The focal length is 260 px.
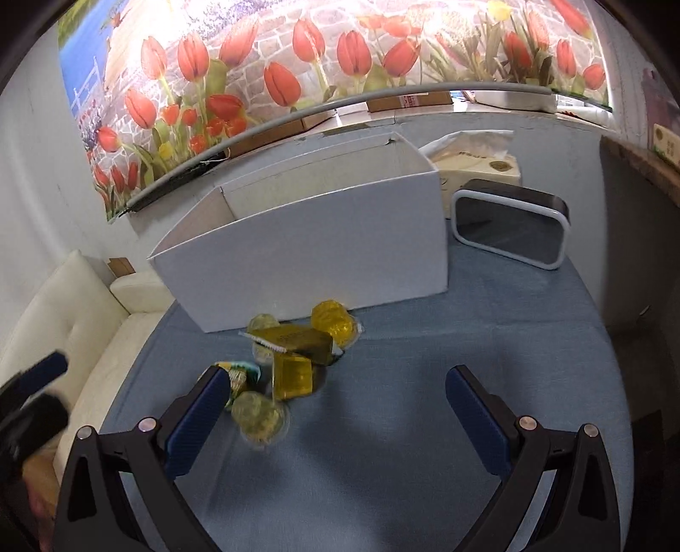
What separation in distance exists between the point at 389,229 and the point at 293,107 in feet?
1.273

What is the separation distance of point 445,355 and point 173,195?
2.544 ft

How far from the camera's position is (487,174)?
24.4cm

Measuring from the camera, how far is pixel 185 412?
0.234 feet

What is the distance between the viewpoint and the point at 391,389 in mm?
184

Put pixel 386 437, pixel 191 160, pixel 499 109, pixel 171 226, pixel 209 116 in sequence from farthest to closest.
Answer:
pixel 171 226 → pixel 191 160 → pixel 209 116 → pixel 499 109 → pixel 386 437

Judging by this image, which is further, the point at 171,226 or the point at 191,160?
the point at 171,226

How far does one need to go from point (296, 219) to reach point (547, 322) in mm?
230

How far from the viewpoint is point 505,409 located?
0.227ft

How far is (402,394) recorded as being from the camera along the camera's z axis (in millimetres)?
178

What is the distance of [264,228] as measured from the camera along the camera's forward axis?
0.195 meters

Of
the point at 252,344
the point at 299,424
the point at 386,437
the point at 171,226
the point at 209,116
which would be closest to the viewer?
the point at 386,437

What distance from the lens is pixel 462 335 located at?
197 millimetres

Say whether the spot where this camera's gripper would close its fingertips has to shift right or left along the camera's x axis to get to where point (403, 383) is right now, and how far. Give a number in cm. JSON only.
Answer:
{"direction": "right", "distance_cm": 5.1}

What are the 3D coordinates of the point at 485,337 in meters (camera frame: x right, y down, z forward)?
(0.124, 0.036, 0.187)

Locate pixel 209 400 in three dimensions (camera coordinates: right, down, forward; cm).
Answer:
(-4.8, 4.1, 8.6)

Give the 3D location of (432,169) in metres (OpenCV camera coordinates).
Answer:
(0.073, -0.093, 0.170)

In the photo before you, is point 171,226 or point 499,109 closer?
point 499,109

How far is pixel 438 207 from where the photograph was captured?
177mm

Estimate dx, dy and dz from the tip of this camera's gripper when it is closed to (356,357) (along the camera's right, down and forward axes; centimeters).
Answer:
(1.7, 1.8, 8.6)

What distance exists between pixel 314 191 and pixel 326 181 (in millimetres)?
24

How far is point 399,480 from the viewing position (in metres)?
0.133

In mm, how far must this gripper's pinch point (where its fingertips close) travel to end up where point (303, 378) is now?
75

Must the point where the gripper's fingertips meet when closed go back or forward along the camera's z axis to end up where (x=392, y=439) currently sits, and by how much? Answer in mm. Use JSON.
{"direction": "forward", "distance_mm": 26}

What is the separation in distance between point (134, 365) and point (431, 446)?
386 millimetres

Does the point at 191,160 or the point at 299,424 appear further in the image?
the point at 191,160

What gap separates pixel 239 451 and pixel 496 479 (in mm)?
191
